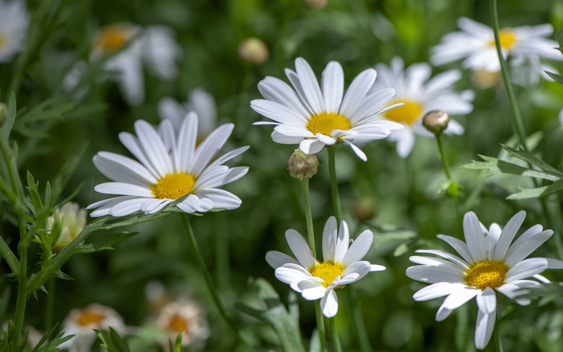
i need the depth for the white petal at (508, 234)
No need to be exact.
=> It's roughly 17 centimetres from the lens.
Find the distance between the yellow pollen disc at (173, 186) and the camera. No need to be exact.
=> The yellow pollen disc at (173, 186) sits about 19 centimetres away.
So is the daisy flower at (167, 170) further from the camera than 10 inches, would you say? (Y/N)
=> N
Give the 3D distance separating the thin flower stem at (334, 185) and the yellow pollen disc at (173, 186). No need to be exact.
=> Straight line: 5 centimetres.
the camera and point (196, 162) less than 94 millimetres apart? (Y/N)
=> N
